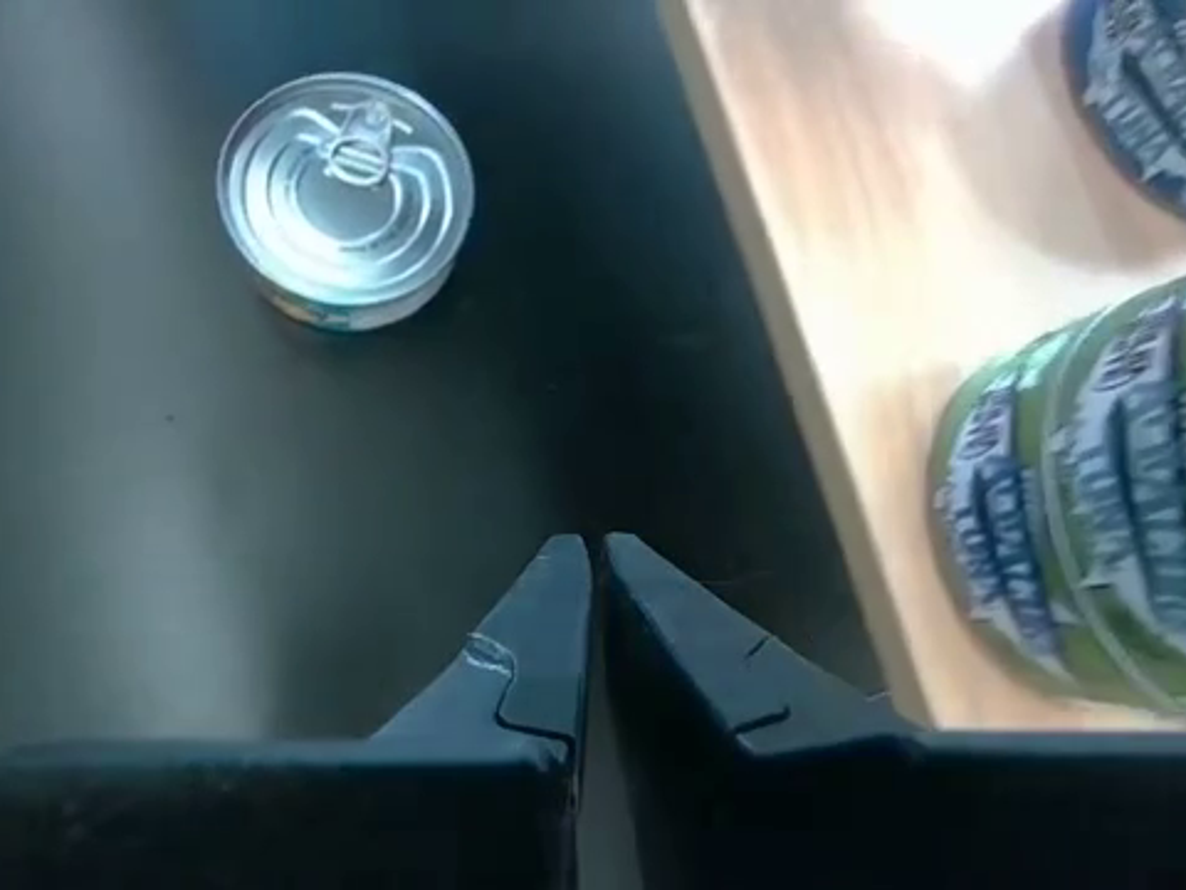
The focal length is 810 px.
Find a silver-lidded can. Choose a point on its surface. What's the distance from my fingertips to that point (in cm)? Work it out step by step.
Where the fingertips would meet: at (609, 581), depth ≈ 10.9 cm
Silver-lidded can: at (347, 194), depth ≈ 28.0 cm
Forward = object depth − fingertip depth = 28.0 − 10.9 = 17.1 cm
Right of the fingertips ≈ -7.5 cm
Down from the fingertips ≈ -10.6 cm
Straight-line distance = √(forward² + right² + down²) = √(17.1² + (-7.5)² + (-10.6)²) = 21.5 cm
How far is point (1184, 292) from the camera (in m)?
0.130
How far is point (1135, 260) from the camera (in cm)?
20.0
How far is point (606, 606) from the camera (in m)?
0.093
